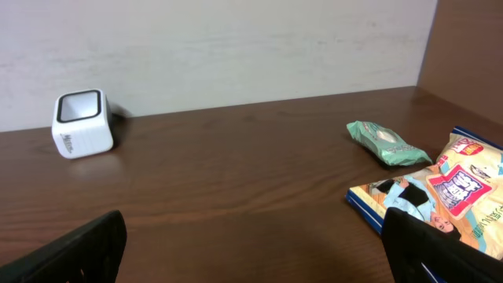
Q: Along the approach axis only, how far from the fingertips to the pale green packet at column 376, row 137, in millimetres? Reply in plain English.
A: The forward offset of the pale green packet at column 376, row 137 from the gripper's fingertips along the gripper's axis is 303 millimetres.
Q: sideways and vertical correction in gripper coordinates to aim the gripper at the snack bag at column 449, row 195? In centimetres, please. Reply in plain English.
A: In the gripper's frame, pointing the fingers straight at the snack bag at column 449, row 195 calls for a shift of 22.9 centimetres to the right and 10.6 centimetres down.
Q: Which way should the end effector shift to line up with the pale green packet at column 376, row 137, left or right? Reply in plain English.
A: Aligning the TCP with the pale green packet at column 376, row 137 requires a shift to the right.
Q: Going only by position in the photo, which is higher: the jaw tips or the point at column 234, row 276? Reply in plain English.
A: The jaw tips are higher in the photo.
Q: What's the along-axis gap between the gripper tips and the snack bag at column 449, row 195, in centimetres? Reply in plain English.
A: Moving straight along its axis, the tool tip reaches the level of the snack bag at column 449, row 195 after 16.7 centimetres.
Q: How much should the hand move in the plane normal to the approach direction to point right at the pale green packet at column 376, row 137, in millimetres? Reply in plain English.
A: The alignment correction needed for the pale green packet at column 376, row 137 in gripper coordinates is 201 millimetres to the right and 93 millimetres down.
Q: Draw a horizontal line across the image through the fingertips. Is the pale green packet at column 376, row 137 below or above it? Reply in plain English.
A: In the image, the pale green packet at column 376, row 137 is above the fingertips.
